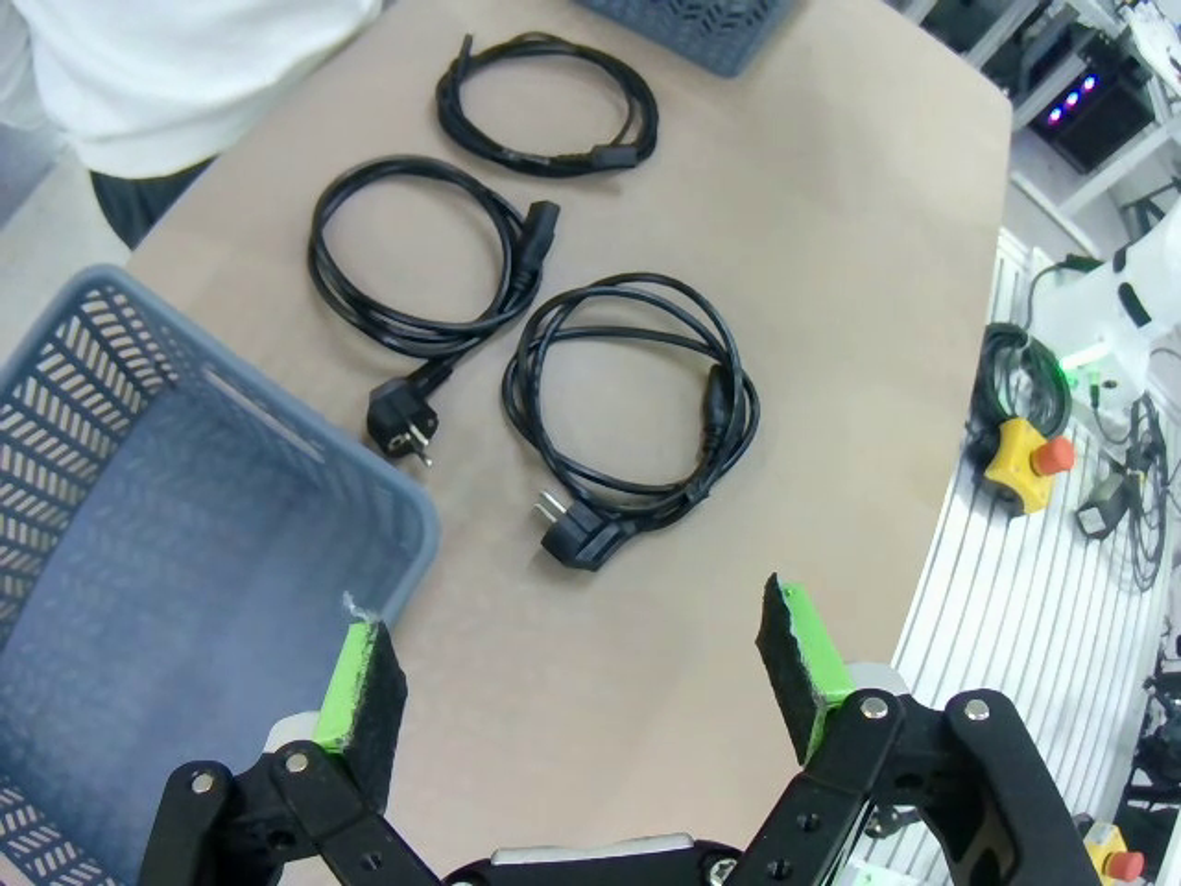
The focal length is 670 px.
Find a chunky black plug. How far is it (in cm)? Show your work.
Pixel: (580, 539)
Opposite edges: (568, 565), (589, 508)
Span in the image = √((589 − 568)² + (565 − 508)²) = 61 px
Physical span ≈ 3.4 cm
Depth = focal length × physical span / span in the image = 670 × 3.4 / 61 = 37.3 cm
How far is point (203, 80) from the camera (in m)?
0.378
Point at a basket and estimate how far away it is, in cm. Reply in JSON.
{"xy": [190, 521], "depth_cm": 34.0}
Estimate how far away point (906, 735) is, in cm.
9.3
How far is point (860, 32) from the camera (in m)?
0.621
